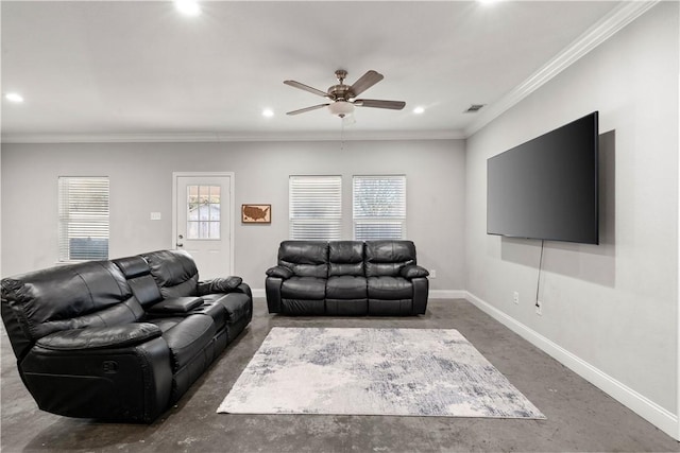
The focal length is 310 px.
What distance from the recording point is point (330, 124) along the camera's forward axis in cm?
483

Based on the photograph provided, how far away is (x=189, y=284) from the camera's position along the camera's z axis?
353cm

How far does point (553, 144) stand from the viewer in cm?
277

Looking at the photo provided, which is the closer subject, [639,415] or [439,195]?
[639,415]

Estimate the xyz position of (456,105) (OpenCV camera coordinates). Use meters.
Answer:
(1.53, -1.60, 4.10)

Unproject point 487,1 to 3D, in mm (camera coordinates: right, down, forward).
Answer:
(1008, -1542, 2131)

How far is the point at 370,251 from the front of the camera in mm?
4945

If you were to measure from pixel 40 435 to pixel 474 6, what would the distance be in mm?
3932

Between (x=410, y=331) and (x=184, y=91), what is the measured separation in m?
3.86

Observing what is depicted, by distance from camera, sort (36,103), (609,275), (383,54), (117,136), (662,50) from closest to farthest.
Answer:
(662,50) → (609,275) → (383,54) → (36,103) → (117,136)

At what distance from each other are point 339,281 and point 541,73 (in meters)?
3.32

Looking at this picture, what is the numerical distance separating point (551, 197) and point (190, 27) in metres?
3.33

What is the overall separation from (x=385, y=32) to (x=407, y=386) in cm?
280

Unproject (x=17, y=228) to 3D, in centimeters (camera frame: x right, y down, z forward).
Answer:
(-558, 4, 539)

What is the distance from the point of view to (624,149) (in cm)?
224

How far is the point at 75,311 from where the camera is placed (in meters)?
2.16

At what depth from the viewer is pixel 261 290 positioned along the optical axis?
5371 mm

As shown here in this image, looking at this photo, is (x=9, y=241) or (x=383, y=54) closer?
(x=383, y=54)

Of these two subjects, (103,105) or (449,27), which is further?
(103,105)

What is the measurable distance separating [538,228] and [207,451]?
10.4 feet

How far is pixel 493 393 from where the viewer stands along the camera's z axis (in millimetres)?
2314

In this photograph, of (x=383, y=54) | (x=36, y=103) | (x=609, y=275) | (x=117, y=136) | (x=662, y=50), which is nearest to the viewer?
(x=662, y=50)

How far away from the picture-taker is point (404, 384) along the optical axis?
2.45 meters
